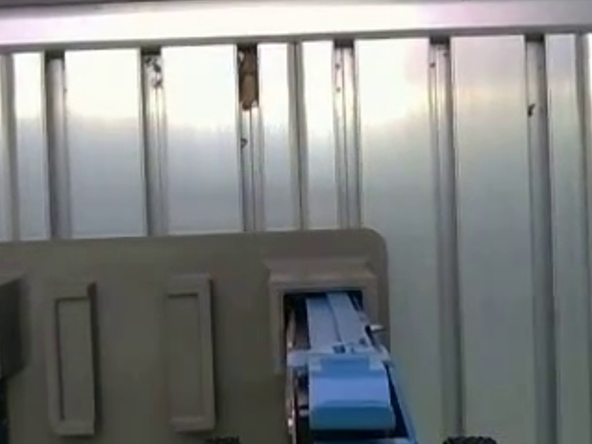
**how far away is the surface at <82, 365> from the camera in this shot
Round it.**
11 inches

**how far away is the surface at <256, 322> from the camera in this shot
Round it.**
12 inches

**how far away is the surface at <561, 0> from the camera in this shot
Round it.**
12 inches

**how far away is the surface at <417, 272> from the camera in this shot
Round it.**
12 inches

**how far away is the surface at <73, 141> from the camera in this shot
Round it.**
12 inches

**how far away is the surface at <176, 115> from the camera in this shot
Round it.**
12 inches

